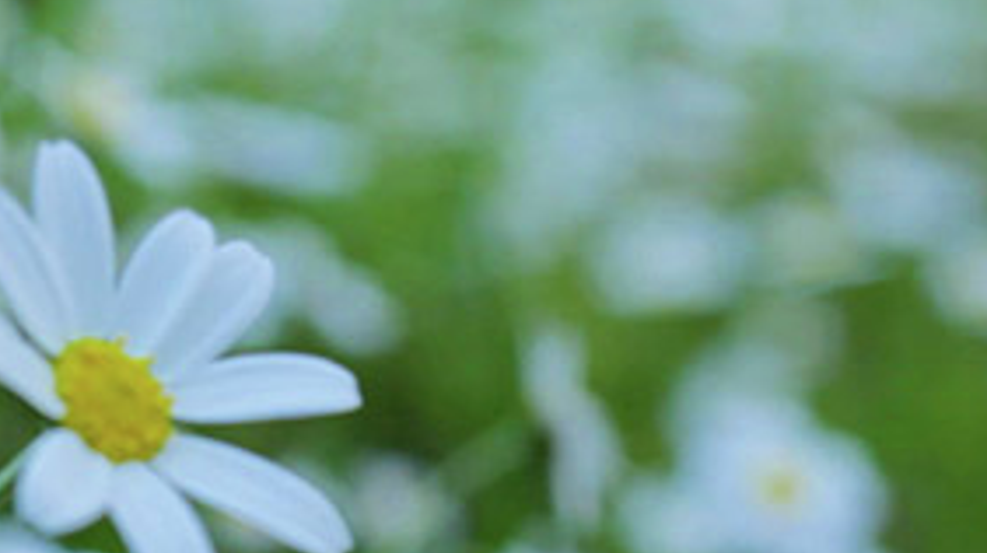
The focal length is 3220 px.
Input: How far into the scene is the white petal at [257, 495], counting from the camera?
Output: Approximately 0.178 metres.
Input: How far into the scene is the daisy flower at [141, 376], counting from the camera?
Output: Approximately 0.182 metres.
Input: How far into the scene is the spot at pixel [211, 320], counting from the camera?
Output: Approximately 0.186 metres.
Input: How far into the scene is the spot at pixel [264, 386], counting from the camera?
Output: Approximately 0.184 metres.
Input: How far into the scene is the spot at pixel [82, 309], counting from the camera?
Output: Approximately 0.184 metres.
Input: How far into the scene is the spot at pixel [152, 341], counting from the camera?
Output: Approximately 0.185 metres.
